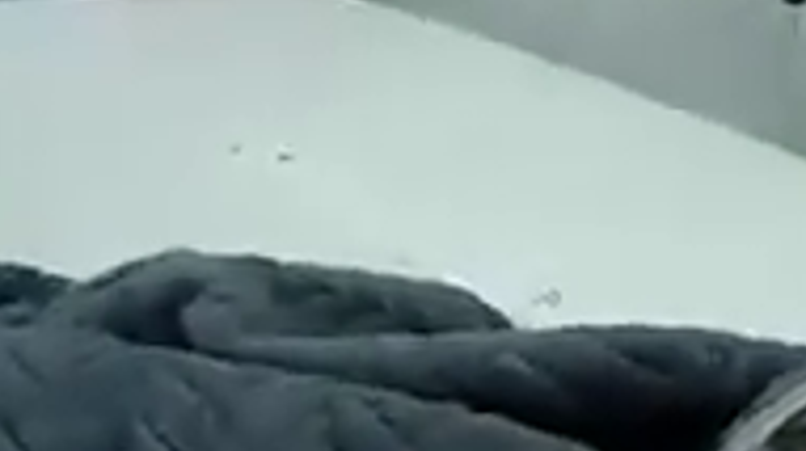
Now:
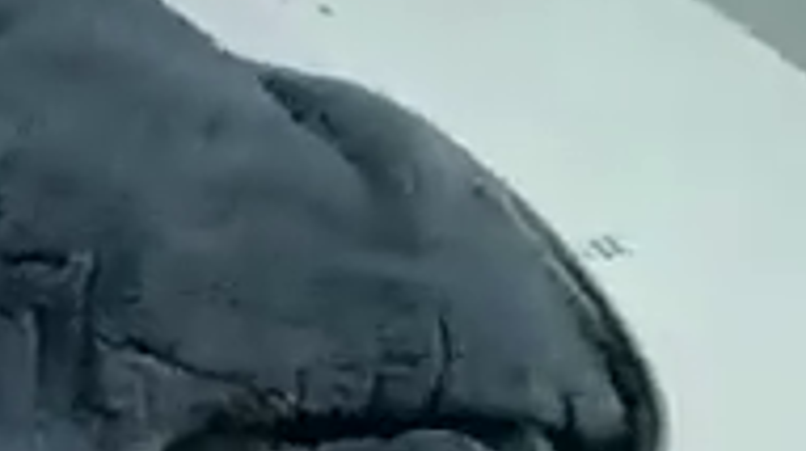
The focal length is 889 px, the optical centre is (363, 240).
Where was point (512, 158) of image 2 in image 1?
[456, 245]
